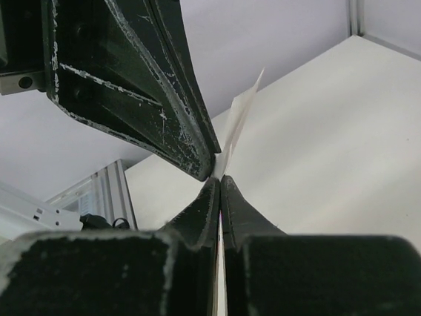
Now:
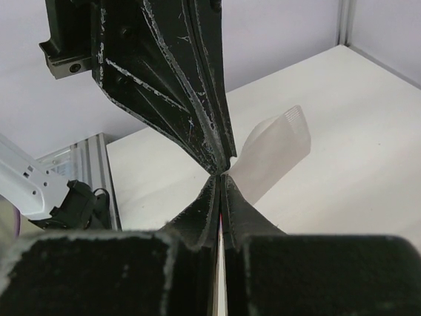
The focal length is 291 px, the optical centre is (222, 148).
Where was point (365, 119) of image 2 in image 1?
[388, 113]
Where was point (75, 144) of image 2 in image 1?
[96, 173]
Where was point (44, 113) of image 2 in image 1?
[62, 148]
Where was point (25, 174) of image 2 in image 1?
[35, 217]
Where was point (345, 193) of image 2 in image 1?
[374, 199]
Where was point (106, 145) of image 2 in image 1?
[124, 171]
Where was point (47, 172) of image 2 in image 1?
[58, 211]
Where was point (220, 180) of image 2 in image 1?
on the gripper
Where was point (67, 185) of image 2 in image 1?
[80, 220]
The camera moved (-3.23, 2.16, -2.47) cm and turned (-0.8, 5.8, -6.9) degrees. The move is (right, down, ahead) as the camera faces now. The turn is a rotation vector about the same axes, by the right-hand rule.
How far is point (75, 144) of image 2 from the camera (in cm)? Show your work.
Match in image 1: (96, 173)
Lens distortion: small
With the camera's turn undone = (96, 173) rotated by (0.8, -5.8, 6.9) degrees = (57, 152)
Disparity in x = 57 − 75 = -18 px
Pixels from centre = 57 − 222 = -165 px
Depth = (focal length × move right − pixels from centre × move ahead) ÷ disparity = (291 × (-3.23) − (-165) × (-2.47)) ÷ (-18) = (-939.93 − 407.55) ÷ (-18) = -1347.48 ÷ (-18) = 74.9 cm
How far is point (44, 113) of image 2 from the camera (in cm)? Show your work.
Match in image 1: (62, 148)
Lens distortion: small
With the camera's turn undone = (62, 148) rotated by (0.8, -5.8, 6.9) degrees = (23, 121)
Disparity in x = 23 − 44 = -21 px
Pixels from centre = 23 − 222 = -199 px
Depth = (focal length × move right − pixels from centre × move ahead) ÷ disparity = (291 × (-3.23) − (-199) × (-2.47)) ÷ (-21) = (-939.93 − 491.53) ÷ (-21) = -1431.46 ÷ (-21) = 68.2 cm
